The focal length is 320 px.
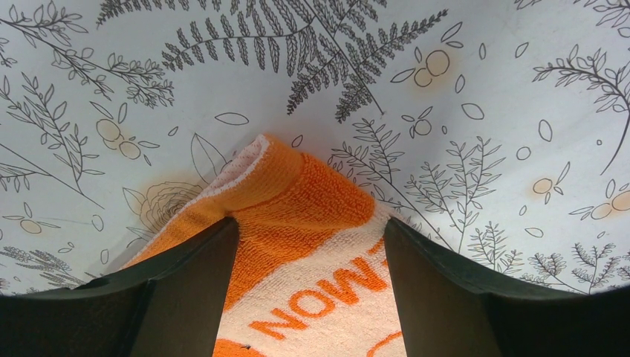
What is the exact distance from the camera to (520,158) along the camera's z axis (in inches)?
5.19

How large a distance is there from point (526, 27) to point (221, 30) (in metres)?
0.099

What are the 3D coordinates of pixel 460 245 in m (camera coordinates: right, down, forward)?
(0.073, 0.032, 0.162)

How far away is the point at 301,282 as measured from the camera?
0.530 feet

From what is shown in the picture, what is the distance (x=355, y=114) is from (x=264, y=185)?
0.141 feet

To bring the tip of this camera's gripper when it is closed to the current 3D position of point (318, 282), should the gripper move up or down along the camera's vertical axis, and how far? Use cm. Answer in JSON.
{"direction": "down", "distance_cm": 3.2}

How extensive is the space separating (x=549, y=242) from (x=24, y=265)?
277mm

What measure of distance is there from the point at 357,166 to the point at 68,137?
117mm

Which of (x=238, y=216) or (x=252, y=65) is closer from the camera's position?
(x=252, y=65)

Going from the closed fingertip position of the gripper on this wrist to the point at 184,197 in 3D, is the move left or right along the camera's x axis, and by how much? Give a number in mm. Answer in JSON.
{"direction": "left", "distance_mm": 57}

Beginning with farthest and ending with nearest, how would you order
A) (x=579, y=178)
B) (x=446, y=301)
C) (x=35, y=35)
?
1. (x=579, y=178)
2. (x=35, y=35)
3. (x=446, y=301)

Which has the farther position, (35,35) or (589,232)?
(589,232)

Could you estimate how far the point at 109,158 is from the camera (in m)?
0.132

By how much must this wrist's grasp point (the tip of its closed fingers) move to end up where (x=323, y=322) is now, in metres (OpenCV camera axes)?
(0.007, 0.062, 0.034)

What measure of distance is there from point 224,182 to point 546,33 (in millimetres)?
124

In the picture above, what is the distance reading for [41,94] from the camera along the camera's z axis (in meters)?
0.116

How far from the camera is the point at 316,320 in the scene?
182mm

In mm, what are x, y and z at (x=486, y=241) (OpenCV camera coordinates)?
(86, 30, 160)

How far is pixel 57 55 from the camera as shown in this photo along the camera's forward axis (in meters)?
0.108

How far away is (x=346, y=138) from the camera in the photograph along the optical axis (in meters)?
0.126

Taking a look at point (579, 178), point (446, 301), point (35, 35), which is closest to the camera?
point (446, 301)

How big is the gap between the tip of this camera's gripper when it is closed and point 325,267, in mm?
24

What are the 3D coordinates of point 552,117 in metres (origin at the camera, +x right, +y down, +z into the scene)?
(0.090, -0.024, 0.121)

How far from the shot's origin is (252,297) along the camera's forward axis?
0.167 metres

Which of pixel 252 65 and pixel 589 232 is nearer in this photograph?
pixel 252 65

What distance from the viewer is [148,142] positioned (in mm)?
127

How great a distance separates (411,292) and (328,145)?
0.062m
